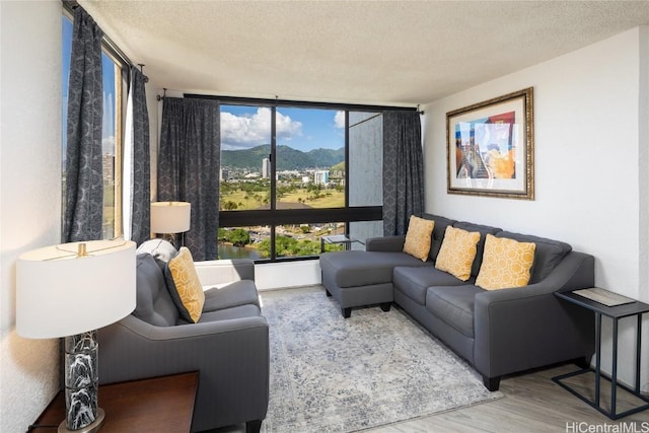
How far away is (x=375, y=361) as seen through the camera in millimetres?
2670

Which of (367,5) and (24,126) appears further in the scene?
(367,5)

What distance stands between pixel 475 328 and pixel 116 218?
2.93 metres

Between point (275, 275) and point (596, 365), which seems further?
point (275, 275)

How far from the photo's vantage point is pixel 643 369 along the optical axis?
229cm

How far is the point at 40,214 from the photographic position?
1.51 metres

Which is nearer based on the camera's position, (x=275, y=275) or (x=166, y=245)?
(x=166, y=245)

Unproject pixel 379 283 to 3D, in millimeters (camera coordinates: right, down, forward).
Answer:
(588, 711, 3590)

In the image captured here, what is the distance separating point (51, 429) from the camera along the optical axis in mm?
1339

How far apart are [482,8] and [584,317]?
2.27m

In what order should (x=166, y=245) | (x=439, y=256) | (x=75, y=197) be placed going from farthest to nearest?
1. (x=439, y=256)
2. (x=166, y=245)
3. (x=75, y=197)

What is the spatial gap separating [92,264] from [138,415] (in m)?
0.70

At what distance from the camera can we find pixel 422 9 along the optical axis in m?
2.01

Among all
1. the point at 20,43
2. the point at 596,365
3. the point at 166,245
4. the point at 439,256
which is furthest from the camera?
the point at 439,256

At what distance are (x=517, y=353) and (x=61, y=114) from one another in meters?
3.07

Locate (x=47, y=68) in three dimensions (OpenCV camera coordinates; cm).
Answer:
(-128, -68, 155)

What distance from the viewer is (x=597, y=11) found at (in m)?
2.04

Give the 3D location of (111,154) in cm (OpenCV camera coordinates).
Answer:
(-172, -50, 272)

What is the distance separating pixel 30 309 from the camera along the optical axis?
1.12 m

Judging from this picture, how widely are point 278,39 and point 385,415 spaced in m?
2.61

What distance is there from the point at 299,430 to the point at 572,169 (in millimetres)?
2782

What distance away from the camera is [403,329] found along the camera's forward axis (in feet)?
10.7

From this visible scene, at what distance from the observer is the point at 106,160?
263cm
